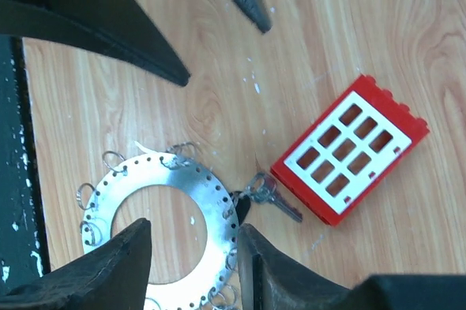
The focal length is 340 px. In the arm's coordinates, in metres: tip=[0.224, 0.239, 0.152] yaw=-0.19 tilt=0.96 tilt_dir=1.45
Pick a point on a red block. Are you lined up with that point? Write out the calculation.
Red block: pixel (348, 150)
Spot straight below the gripper: (218, 222)
Gap right in the picture ≈ 0.097 m
Gap up in the picture ≈ 0.052 m
Picture right, in the arm's axes = (cos(yaw), sin(yaw)) = (cos(-0.19), sin(-0.19)) = (0.982, -0.189)
Picture up, in the arm's axes = (-sin(yaw), cos(yaw)) = (0.189, 0.982)
Move = gap right × picture right + gap up × picture up = 0.097 × (0.982, -0.189) + 0.052 × (0.189, 0.982) = (0.105, 0.033) m
Target = tip + move = (0.224, 0.239) + (0.105, 0.033) = (0.329, 0.272) m
Distance to move = √(0.105² + 0.033²) = 0.110 m
Lined up (within 0.02 m)? 0.110 ≥ 0.02, so no
